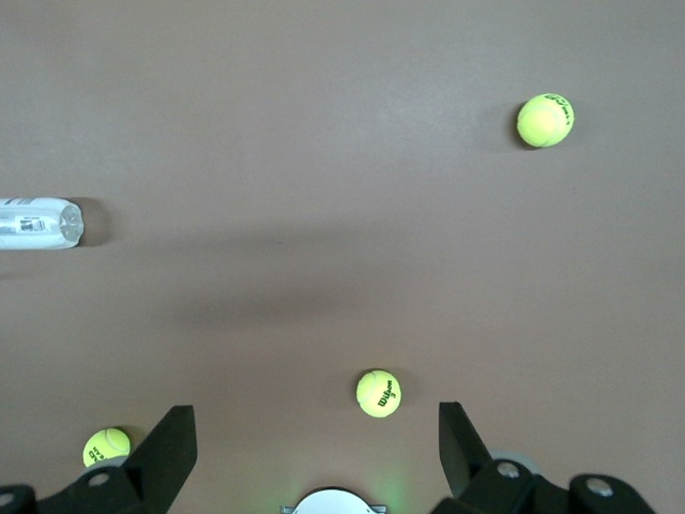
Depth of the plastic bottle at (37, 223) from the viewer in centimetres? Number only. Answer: 56.2
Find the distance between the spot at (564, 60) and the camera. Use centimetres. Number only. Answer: 55.5
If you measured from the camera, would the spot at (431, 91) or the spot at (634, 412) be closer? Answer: spot at (431, 91)
